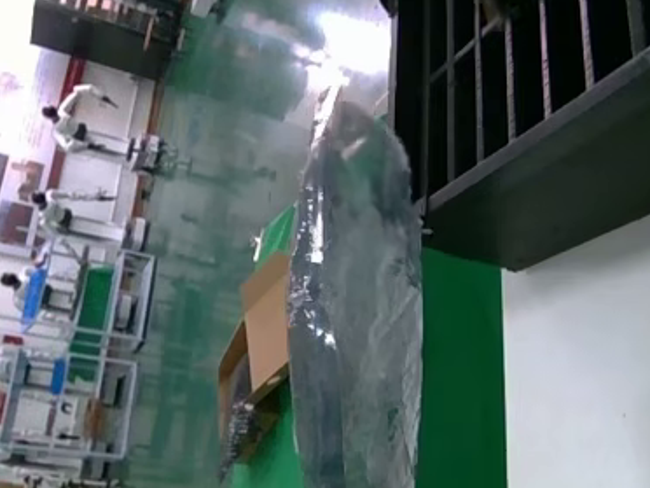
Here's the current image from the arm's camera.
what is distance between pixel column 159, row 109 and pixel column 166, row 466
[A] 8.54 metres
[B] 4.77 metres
B
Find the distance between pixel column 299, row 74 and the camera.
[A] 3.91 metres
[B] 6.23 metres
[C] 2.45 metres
A
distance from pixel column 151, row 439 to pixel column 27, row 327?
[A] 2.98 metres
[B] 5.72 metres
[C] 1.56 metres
C
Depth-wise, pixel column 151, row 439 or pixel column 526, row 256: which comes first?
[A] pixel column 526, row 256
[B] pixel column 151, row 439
A
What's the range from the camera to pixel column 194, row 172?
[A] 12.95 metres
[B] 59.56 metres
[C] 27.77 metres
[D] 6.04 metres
D
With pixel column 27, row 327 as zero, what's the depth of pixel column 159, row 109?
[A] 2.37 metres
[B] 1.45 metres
A
